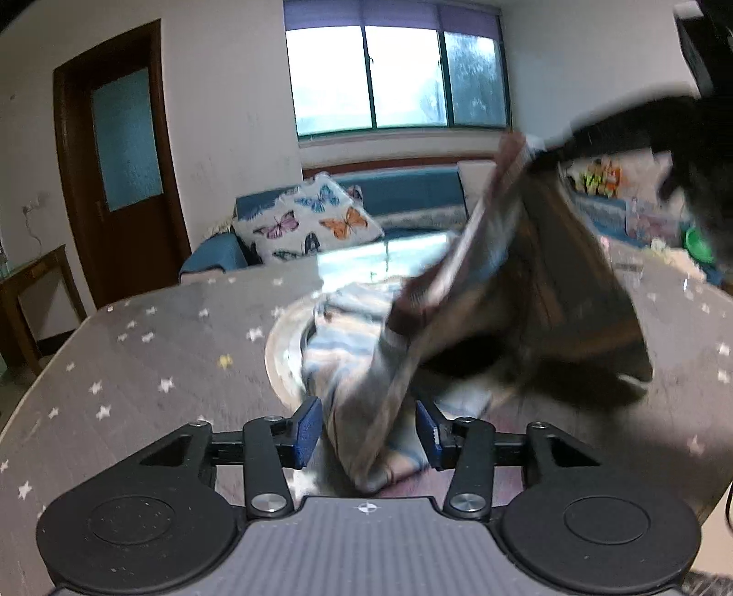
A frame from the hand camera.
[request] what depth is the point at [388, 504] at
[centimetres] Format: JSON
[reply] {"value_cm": 6.3}
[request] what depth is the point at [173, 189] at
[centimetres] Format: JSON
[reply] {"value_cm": 165.8}
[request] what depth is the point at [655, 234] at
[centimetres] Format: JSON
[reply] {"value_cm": 131.9}
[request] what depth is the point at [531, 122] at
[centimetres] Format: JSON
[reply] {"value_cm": 232.9}
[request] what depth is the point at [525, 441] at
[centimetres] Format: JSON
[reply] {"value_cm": 8.9}
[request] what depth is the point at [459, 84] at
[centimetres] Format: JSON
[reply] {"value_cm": 234.0}
